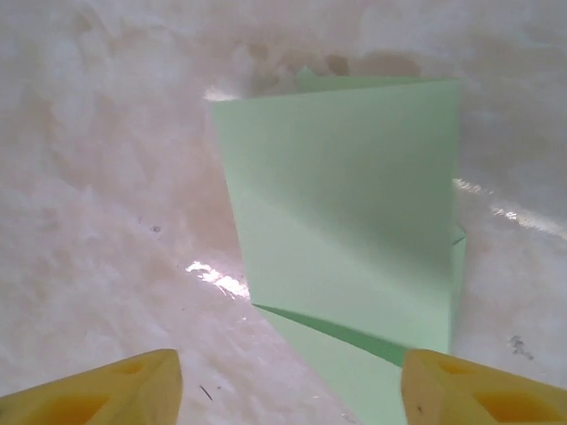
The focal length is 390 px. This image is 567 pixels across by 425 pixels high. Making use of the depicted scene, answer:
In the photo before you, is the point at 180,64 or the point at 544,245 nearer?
the point at 544,245

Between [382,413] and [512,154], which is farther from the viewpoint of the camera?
[382,413]

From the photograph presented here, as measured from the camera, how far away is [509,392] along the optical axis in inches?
2.68

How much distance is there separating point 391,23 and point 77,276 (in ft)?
0.67

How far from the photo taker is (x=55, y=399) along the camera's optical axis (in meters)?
0.07

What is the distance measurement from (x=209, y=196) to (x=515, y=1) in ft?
0.49

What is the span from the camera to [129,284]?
0.21 m

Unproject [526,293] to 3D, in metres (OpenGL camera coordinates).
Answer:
(0.102, -0.034, -0.161)

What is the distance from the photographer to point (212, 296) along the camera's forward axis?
199 mm

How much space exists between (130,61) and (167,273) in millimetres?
107

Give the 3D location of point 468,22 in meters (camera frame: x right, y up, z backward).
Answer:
(0.073, 0.075, -0.153)

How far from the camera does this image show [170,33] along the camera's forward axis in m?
0.18

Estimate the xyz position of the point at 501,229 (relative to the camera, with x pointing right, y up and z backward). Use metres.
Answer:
(0.091, -0.007, -0.160)

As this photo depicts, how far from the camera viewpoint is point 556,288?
0.16 m

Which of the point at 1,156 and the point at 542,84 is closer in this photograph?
the point at 542,84

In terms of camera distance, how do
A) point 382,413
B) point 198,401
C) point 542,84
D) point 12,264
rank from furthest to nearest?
1. point 12,264
2. point 198,401
3. point 382,413
4. point 542,84

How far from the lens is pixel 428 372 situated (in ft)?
0.25

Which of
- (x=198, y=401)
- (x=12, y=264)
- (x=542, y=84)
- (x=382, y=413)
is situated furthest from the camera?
(x=12, y=264)

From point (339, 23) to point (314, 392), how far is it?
0.17 metres

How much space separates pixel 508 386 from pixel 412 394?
0.02m

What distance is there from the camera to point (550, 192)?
154mm

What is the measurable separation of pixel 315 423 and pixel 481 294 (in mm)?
104

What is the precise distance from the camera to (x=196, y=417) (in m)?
0.21
